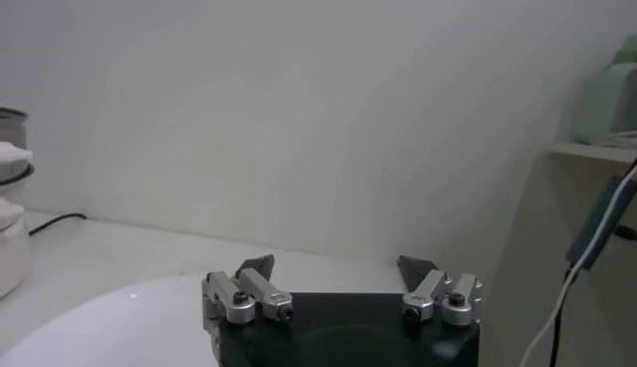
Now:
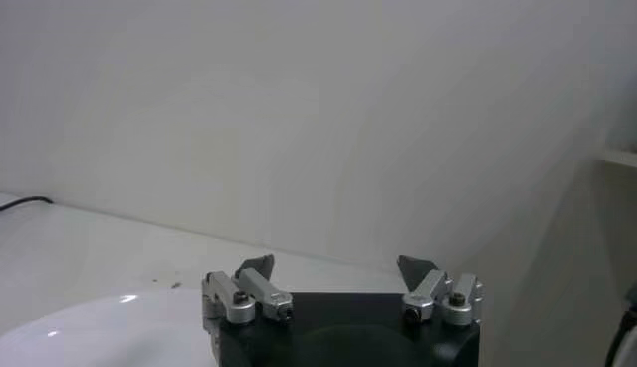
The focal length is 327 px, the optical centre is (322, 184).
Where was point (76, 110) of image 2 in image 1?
[104, 137]
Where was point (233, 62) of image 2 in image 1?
[236, 89]
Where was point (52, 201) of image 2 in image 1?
[85, 217]
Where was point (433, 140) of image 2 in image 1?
[409, 144]
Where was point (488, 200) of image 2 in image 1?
[461, 193]
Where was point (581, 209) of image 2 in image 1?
[542, 196]
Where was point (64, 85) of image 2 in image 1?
[94, 116]
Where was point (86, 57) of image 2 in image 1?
[112, 92]
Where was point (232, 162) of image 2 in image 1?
[239, 173]
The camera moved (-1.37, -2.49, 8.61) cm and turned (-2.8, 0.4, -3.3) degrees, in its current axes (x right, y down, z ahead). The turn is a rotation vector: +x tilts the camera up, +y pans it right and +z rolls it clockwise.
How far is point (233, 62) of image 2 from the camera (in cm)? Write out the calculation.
Match in image 1: (236, 89)
Lens distortion: small
Corrected for the turn = (236, 89) rotated by (2.8, -0.4, 3.3) degrees = (238, 66)
Parallax in x = 238 - 233 = 5 px, too small to triangulate
Depth by eye: about 50.0 cm
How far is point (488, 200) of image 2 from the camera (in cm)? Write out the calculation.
Match in image 1: (461, 193)
Lens distortion: small
Corrected for the turn = (461, 193) rotated by (2.8, -0.4, 3.3) degrees = (458, 185)
Parallax in x = 458 - 488 = -30 px
Pixels from centre = 458 - 322 = 136 px
Depth = (focal length * move right - pixels from centre * move ahead) / parallax = (327 * (-1.37) - 136 * 8.61) / (-30) = (-447.99 - 1170.96) / (-30) = -1618.95 / (-30) = 54.0 cm
